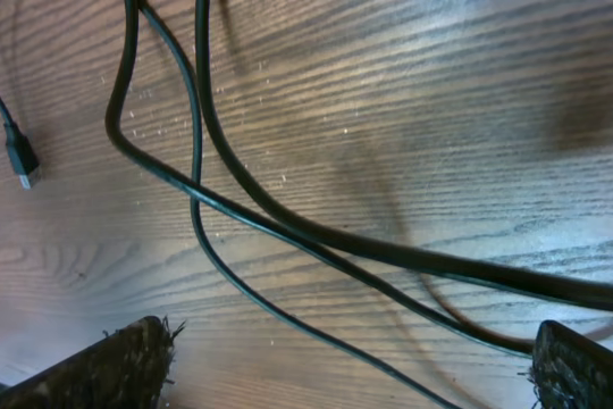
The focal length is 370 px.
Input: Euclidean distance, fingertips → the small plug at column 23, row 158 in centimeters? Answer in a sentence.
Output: The straight-line distance between the gripper tips and the small plug at column 23, row 158 is 27.9 centimetres.
